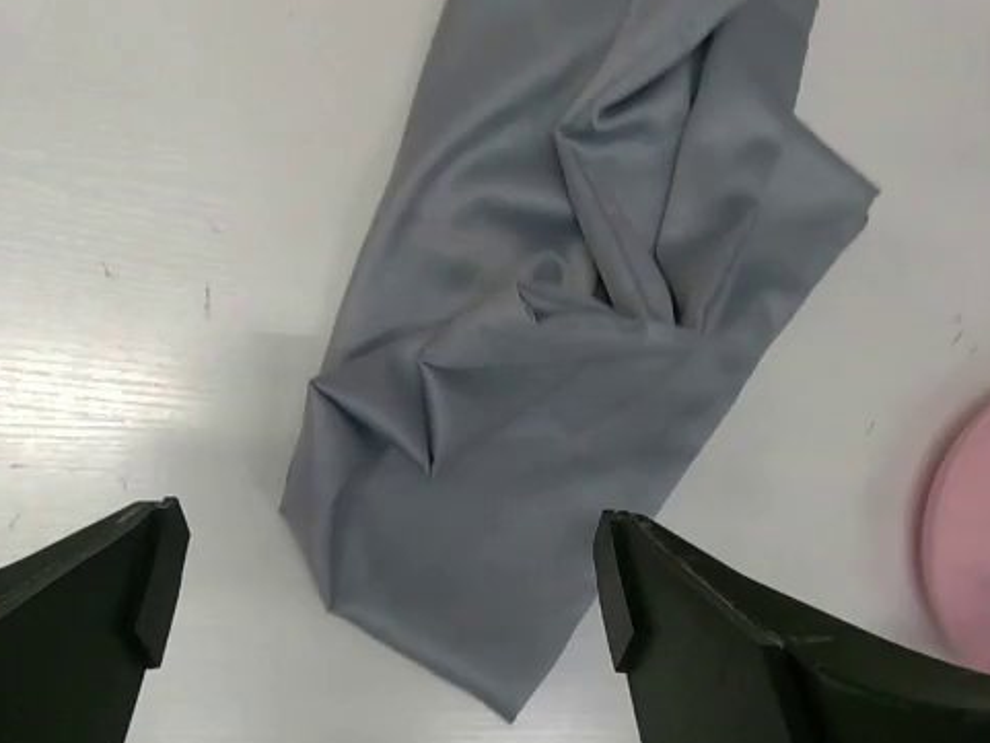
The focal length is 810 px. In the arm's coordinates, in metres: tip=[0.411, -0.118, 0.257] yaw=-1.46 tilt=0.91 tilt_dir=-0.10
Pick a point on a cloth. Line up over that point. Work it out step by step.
Cloth: pixel (612, 213)
Where the gripper would land: (278, 472)
Error right in the image ≈ 0.167 m
Error up in the image ≈ 0.131 m
Image right, in the arm's axes = (cos(yaw), sin(yaw)) = (cos(-1.46), sin(-1.46)) = (0.111, -0.994)
Image up, in the arm's axes = (-sin(yaw), cos(yaw)) = (0.994, 0.111)
Move = error right × image right + error up × image up = 0.167 × (0.111, -0.994) + 0.131 × (0.994, 0.111) = (0.149, -0.151) m
Goal = tip + move = (0.411, -0.118) + (0.149, -0.151) = (0.560, -0.269) m
Distance to move = √(0.149² + (-0.151)²) = 0.212 m
Already lined up (within 0.02 m)? 0.212 ≥ 0.02, so no
